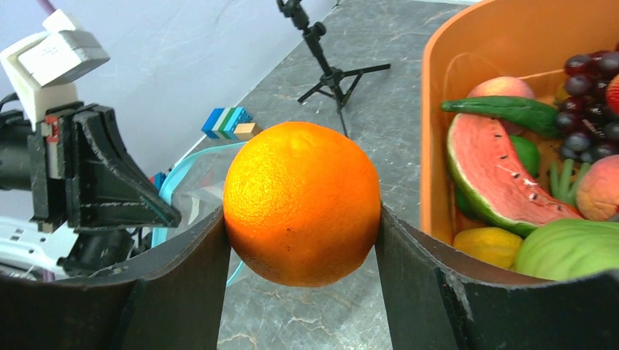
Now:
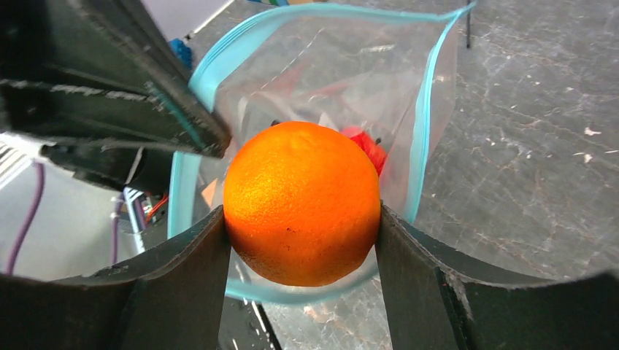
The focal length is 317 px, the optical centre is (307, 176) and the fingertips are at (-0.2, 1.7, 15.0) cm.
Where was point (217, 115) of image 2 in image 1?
[173, 206]
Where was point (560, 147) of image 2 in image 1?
[409, 201]
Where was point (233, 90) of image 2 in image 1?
[181, 192]
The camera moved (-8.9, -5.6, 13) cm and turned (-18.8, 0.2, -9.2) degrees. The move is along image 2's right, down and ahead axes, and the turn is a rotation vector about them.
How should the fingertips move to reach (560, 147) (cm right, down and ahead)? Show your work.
In image 1: (409, 201)
Lens distortion: small
With the camera's turn undone = (409, 201) rotated by (18.8, -0.2, 9.2) degrees = (413, 112)
Parallax in x = 413 - 560 = -147 px
Pixels from centre = 413 - 307 = 106 px
Depth = (focal length * move right - pixels from centre * move ahead) / parallax = (317 * (-8.9) - 106 * 13) / (-147) = (-2821.3 - 1378) / (-147) = -4199.3 / (-147) = 28.6 cm
Right of the camera ~ 23.1 cm
Down from the camera ~ -2.6 cm
From the fingertips = (right, down, depth) - fingertips = (23.1, -2.6, 28.6) - (-0.2, 1.7, 15.0) = (23.3, -4.3, 13.6) cm
Between the fingers? no
